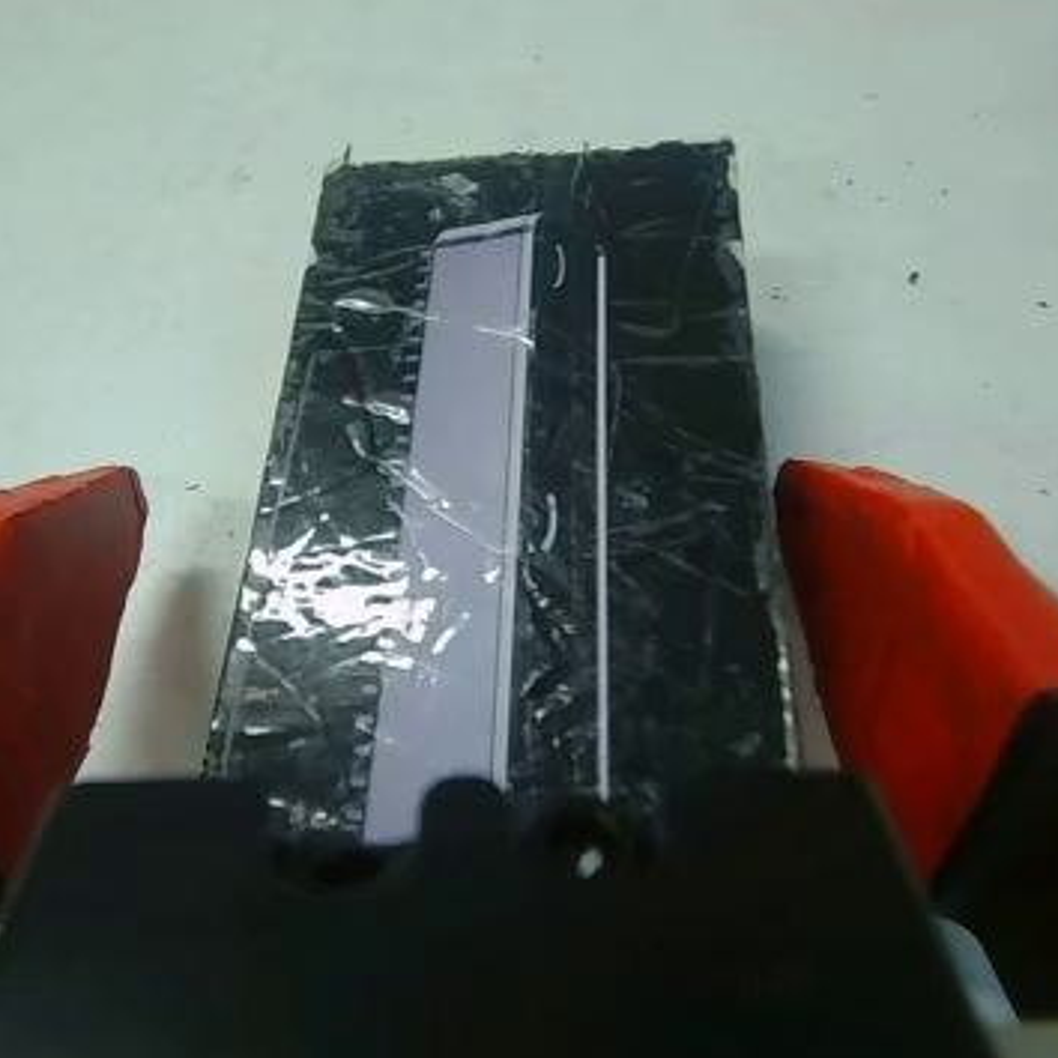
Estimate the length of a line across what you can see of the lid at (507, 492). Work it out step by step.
Actual size ≈ 6.3 cm
Endpoints: (259, 509), (769, 476)
Size in pixels = √((769 − 259)² + (509 − 476)²) = 511 px
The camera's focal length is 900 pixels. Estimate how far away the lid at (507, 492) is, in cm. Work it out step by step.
Distance = focal length × actual size ÷ size in pixels = 900 × 6.3 ÷ 511 = 11.1 cm
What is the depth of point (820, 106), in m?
0.18
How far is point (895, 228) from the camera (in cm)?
16.4
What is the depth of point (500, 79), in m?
0.19
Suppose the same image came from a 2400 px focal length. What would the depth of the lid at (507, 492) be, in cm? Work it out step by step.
Distance = focal length × actual size ÷ size in pixels = 2400 × 6.3 ÷ 511 = 29.6 cm
